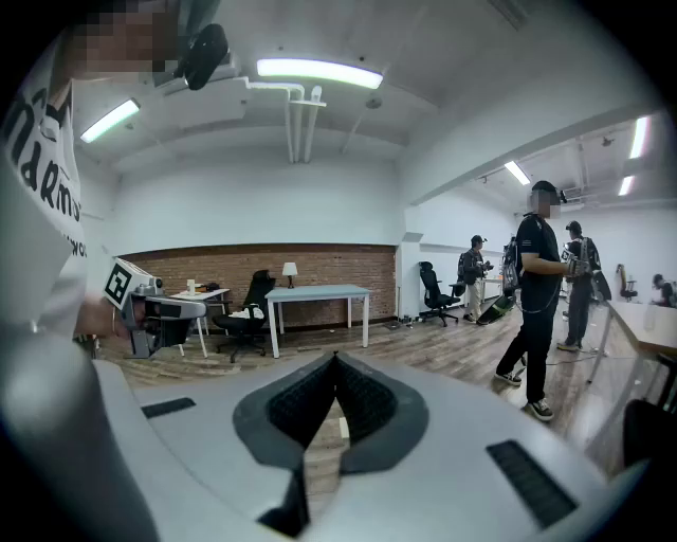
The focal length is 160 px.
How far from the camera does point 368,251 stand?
2.73m

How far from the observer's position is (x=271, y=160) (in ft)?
7.05

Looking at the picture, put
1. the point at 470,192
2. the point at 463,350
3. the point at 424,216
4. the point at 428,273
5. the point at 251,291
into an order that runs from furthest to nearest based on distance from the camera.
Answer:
1. the point at 470,192
2. the point at 424,216
3. the point at 428,273
4. the point at 251,291
5. the point at 463,350

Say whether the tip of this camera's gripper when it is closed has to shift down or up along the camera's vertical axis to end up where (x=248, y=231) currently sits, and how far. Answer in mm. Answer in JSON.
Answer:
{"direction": "up", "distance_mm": 690}

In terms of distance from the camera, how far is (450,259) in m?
3.14

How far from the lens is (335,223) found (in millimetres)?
2431

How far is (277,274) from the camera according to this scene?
2370mm

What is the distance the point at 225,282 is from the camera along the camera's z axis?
2.16 m

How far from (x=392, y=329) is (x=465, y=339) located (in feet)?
3.69

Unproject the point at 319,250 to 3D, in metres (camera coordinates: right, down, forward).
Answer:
(-0.276, -0.385, 2.521)

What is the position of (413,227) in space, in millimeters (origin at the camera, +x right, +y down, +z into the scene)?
(1307, -818, 2543)

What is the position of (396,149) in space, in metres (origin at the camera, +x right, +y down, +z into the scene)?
(1.058, -2.243, 2.350)

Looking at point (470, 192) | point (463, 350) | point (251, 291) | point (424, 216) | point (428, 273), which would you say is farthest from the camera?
point (470, 192)

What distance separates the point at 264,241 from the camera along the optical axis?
2201 millimetres

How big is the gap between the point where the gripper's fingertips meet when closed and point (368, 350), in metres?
2.00

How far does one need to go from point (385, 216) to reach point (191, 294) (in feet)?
10.05

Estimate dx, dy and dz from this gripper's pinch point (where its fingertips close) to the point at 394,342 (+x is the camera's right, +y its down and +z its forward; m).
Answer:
(0.784, 0.878, 1.917)

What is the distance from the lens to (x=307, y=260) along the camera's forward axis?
8.128ft

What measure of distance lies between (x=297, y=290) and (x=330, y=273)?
748 millimetres

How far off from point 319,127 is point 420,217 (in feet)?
7.24

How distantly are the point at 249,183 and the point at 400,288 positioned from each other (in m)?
3.01

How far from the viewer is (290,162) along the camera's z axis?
2.22 m

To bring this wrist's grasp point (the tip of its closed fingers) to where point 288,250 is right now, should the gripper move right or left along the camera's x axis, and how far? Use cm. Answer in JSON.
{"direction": "left", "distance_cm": 75.1}

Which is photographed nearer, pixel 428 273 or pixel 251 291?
pixel 251 291

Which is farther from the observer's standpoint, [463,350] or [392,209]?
[392,209]

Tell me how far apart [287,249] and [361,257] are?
1229 millimetres

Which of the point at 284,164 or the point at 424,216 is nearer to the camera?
the point at 284,164
